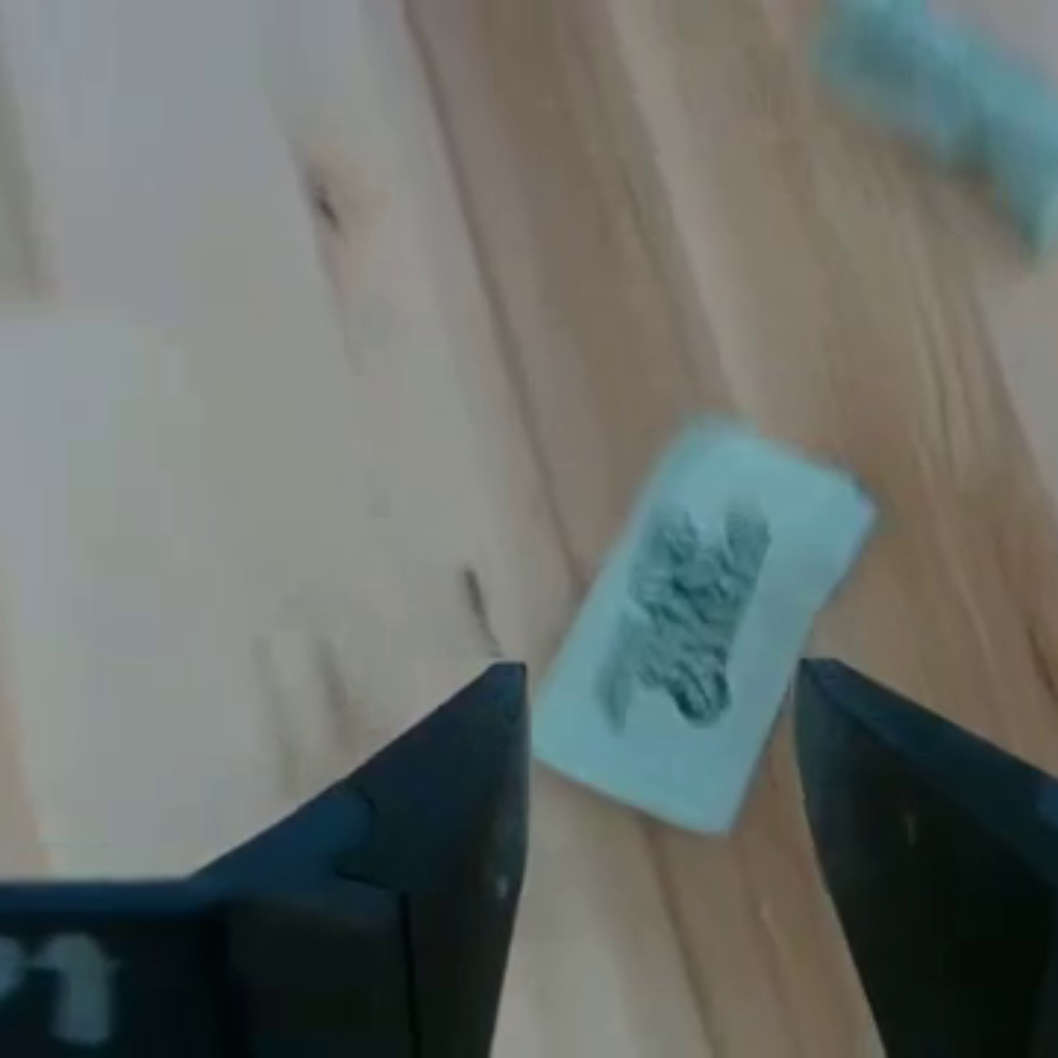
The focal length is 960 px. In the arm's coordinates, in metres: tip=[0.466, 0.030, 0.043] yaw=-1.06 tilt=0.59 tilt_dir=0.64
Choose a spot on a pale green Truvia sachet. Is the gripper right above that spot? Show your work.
Pale green Truvia sachet: pixel (659, 692)
Spot straight below the gripper: (674, 722)
Gap right in the image ≈ -0.002 m
Gap up in the image ≈ 0.005 m
Image right, in the arm's axes = (cos(yaw), sin(yaw)) = (cos(-1.06), sin(-1.06)) = (0.489, -0.872)
Image up, in the arm's axes = (-sin(yaw), cos(yaw)) = (0.872, 0.489)
Move = gap right · image right + gap up · image up = -0.002 · (0.489, -0.872) + 0.005 · (0.872, 0.489) = (0.003, 0.004) m
New position = tip + move = (0.466, 0.030) + (0.003, 0.004) = (0.469, 0.034) m
Distance to move = √(0.003² + 0.004²) = 0.005 m
Lined up (within 0.02 m)? 0.005 < 0.02, so yes
